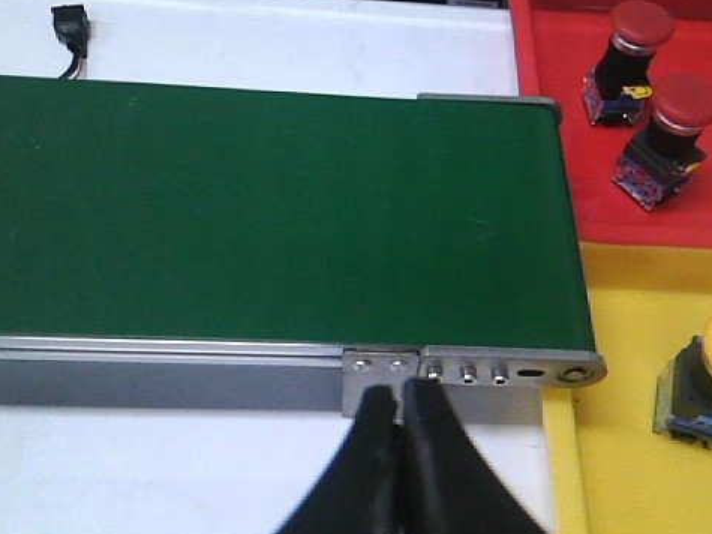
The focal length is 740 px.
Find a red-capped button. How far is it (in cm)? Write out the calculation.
Location: (642, 23)
Edge pixels: (613, 24), (673, 24)
Size in the image = 673 - 613 = 60 px
True size ~ 3.5 cm
Distance from the camera = focal length * true size / size in the image = 740 * 3.5 / 60 = 43.2 cm
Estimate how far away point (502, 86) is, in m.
0.513
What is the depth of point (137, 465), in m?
0.348
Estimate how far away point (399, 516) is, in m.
0.088
